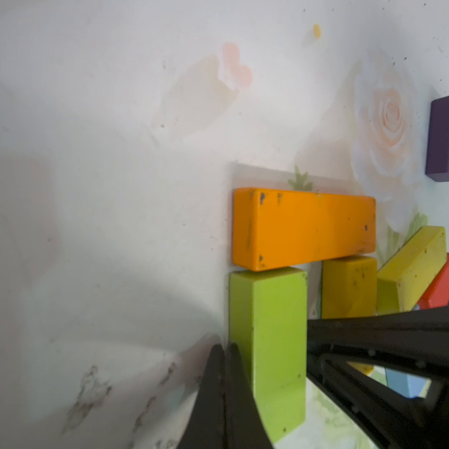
Prompt: Who's closer to the camera, the flat green painted block at pixel (268, 350) or the yellow painted block at pixel (347, 287)?
Response: flat green painted block

Prompt: width of the flat orange painted block at pixel (303, 228)? I need it in centimeters. Number only.
Response: 2.7

Prompt: Can you measure the flat green painted block at pixel (268, 350) to the flat orange painted block at pixel (303, 228)? I need it in centimeters. Number only.
Response: 4.6

